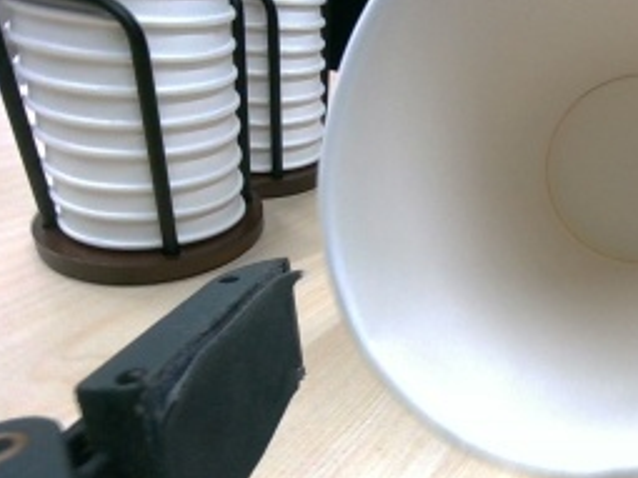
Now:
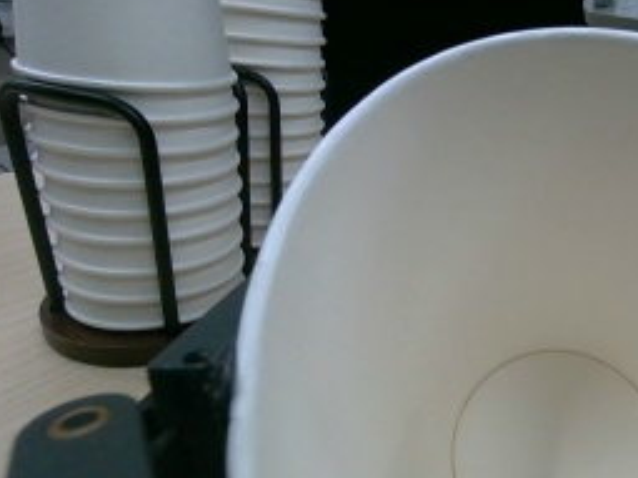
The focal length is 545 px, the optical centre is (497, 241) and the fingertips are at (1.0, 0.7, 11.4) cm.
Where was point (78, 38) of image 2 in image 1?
out of view
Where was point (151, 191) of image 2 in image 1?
[144, 100]
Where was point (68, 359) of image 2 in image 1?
[64, 276]
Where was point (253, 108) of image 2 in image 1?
[250, 21]
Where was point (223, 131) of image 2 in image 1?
[220, 39]
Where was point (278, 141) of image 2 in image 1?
[277, 58]
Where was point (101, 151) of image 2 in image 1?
[88, 53]
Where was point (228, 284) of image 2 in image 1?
[229, 204]
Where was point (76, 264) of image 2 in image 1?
[67, 177]
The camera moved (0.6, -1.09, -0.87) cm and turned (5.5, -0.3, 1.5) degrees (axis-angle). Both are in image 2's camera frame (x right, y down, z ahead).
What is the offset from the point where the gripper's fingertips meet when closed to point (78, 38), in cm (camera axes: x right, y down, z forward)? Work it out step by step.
Same point in image 1: out of view, so can't triangulate
Depth by eye ≈ 21.7 cm
Right of the camera ≈ -16.9 cm
Down from the camera ≈ -8.2 cm
From the fingertips = (right, down, depth) - fingertips = (-16.9, -8.2, 21.7) - (1.0, 0.7, 11.4) = (-17.9, -8.9, 10.3) cm
If I closed now, would that point be between the fingertips? no
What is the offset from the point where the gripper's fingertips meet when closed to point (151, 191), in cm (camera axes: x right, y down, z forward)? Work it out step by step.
Same point in image 1: (144, 100)
Lens distortion: small
Corrected for the turn = (144, 100) rotated by (-5.5, 0.3, -1.5) degrees = (152, 164)
Shift in y = 164 - 191 = -27 px
Pixels from centre = 164 - 241 = -77 px
Depth = (focal length * move down - pixels from centre * move ahead) / shift = (545 * (-1.09) - (-77) * (-0.87)) / (-27) = (-594.05 - 66.99) / (-27) = -661.04 / (-27) = 24.5 cm
Right of the camera ≈ -15.7 cm
Down from the camera ≈ -2.3 cm
From the fingertips = (right, down, depth) - fingertips = (-15.7, -2.3, 24.5) - (1.0, 0.7, 11.4) = (-16.7, -3.0, 13.1) cm
If I closed now, would that point be between the fingertips? no
